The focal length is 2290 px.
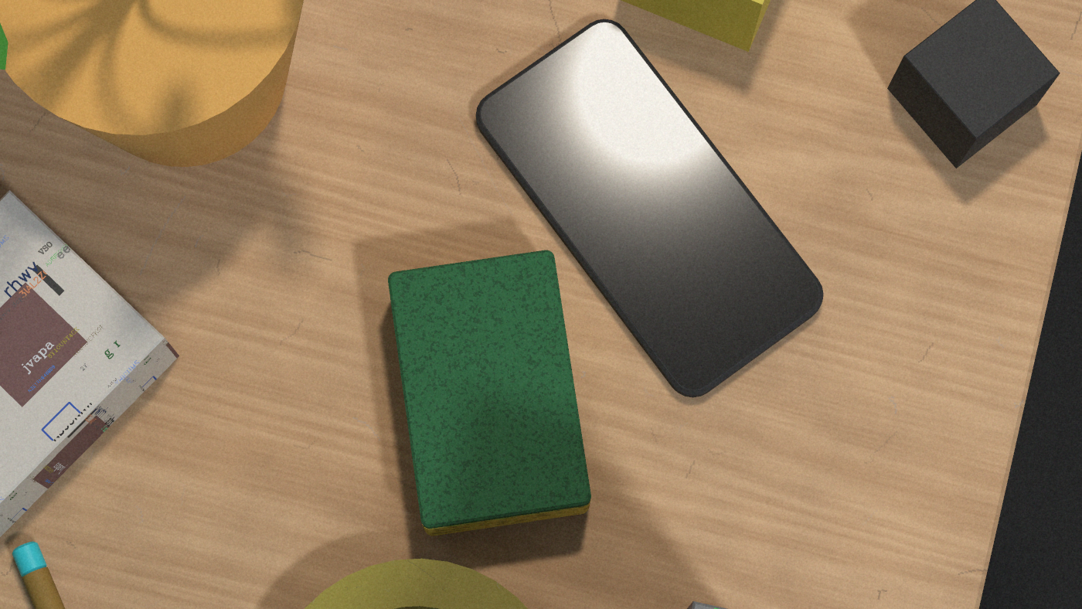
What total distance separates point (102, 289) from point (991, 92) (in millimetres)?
345

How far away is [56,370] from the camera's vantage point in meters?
0.85

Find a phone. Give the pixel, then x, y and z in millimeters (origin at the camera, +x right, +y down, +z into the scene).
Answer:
[649, 207], at (43, -38, 896)

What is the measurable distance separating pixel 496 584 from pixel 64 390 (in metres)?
0.18

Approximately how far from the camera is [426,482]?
0.85 m

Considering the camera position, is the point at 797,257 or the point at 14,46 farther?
the point at 797,257

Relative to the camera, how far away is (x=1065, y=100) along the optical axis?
914 millimetres

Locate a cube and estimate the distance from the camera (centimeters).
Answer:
(972, 79), 87.2 centimeters

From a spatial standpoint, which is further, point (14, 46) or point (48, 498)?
point (48, 498)

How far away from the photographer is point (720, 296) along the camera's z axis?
88.9 centimetres

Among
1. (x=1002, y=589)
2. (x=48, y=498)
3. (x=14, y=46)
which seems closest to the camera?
(x=14, y=46)

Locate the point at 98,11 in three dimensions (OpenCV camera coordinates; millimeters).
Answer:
(-157, -104, 810)

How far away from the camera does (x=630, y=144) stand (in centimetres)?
90.1

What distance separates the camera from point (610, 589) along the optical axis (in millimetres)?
873

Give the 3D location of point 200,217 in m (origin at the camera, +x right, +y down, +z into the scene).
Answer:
(-0.134, -0.034, 0.903)

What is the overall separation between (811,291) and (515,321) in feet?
0.39

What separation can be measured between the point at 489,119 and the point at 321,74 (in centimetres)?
7.1

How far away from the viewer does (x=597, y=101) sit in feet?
2.97

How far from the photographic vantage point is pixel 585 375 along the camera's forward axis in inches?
35.06
